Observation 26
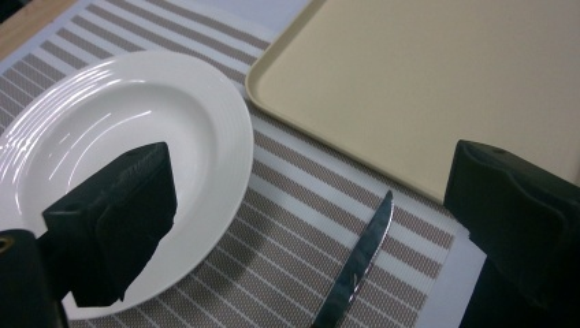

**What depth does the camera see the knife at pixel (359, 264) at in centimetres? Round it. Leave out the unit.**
20

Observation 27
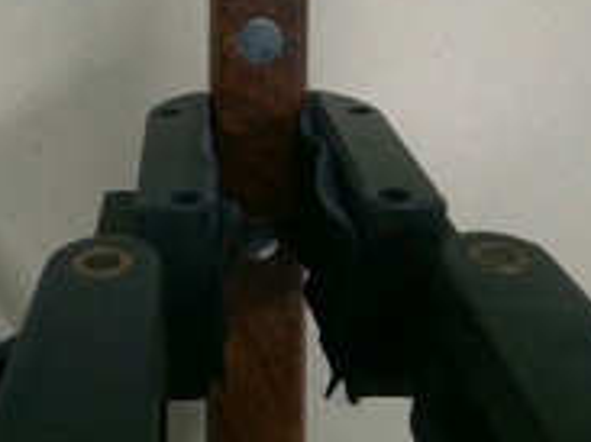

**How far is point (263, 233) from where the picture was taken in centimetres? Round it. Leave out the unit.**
10

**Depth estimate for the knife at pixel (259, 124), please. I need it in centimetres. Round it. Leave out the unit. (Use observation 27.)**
9

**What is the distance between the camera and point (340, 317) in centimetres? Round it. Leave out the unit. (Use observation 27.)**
8

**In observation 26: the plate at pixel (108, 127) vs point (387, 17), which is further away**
point (387, 17)

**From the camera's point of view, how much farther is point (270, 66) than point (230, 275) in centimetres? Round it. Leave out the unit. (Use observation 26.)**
7

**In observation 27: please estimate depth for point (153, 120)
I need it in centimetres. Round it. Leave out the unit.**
9

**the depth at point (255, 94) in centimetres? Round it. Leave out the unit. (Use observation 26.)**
27

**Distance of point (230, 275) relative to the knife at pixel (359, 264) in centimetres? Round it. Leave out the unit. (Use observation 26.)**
9

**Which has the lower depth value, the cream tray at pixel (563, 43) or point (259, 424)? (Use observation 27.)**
point (259, 424)

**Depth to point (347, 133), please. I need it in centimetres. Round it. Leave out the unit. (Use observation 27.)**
9

